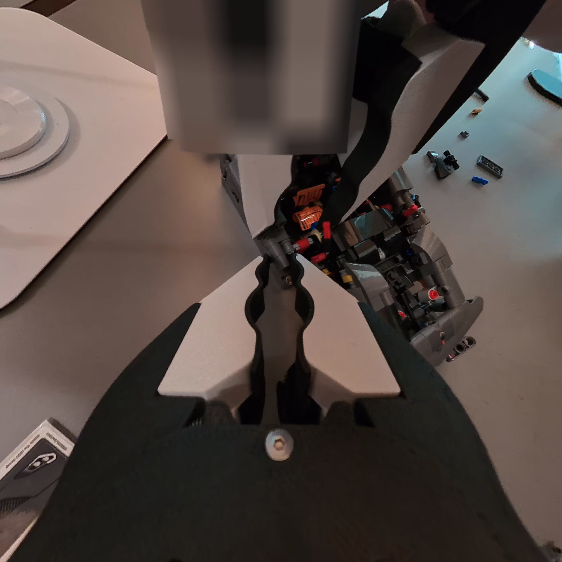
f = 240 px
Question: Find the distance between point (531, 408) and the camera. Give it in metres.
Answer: about 0.186m

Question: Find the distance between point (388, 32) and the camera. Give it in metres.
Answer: about 0.086m

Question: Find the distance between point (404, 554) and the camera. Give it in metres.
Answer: about 0.037m

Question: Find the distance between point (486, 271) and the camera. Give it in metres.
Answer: about 0.223m

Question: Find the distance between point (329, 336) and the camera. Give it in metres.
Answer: about 0.079m

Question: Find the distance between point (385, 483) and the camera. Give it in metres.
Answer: about 0.044m

